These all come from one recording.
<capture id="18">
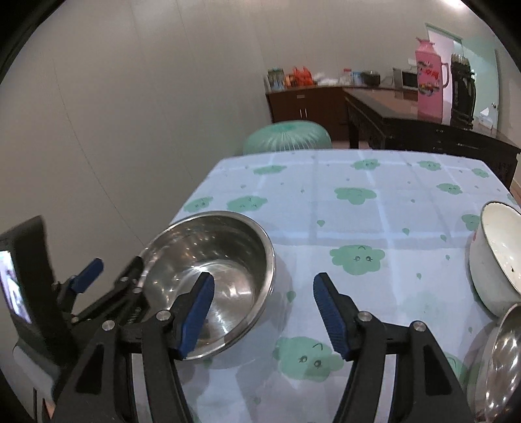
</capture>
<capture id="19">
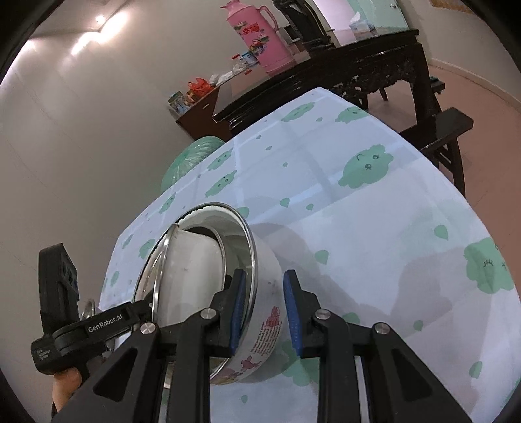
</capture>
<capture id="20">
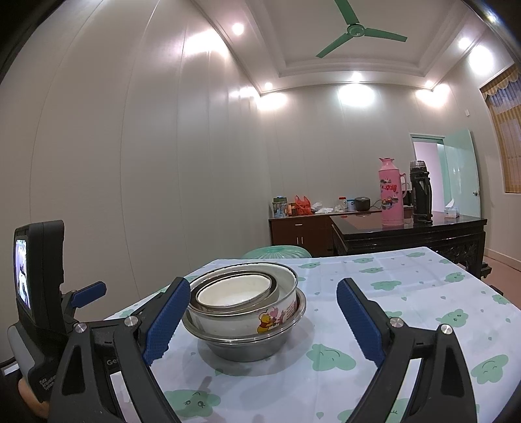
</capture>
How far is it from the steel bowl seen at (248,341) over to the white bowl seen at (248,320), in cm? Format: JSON {"estimate_cm": 2.5}
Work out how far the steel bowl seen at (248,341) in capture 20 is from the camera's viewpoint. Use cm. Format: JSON {"estimate_cm": 18.5}
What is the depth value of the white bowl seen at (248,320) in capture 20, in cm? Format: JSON {"estimate_cm": 19.0}
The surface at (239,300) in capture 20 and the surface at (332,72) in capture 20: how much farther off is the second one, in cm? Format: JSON {"estimate_cm": 205.4}
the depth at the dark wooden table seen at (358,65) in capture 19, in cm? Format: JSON {"estimate_cm": 47.8}
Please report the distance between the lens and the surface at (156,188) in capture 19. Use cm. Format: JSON {"estimate_cm": 133.8}
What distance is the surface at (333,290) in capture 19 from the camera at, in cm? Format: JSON {"estimate_cm": 13.5}
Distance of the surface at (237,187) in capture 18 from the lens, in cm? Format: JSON {"estimate_cm": 39.5}
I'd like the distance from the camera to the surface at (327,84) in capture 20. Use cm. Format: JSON {"estimate_cm": 269.5}
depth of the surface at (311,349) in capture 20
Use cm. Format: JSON {"estimate_cm": 22.5}
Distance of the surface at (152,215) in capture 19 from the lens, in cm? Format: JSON {"estimate_cm": 45.9}
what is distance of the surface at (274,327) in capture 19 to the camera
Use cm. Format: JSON {"estimate_cm": 11.2}
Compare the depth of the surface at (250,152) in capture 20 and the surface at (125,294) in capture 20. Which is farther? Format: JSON {"estimate": "surface at (250,152) in capture 20"}
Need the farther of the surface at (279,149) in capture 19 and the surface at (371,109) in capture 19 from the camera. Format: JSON {"estimate": "surface at (371,109) in capture 19"}
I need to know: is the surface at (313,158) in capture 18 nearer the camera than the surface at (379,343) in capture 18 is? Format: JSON {"estimate": false}
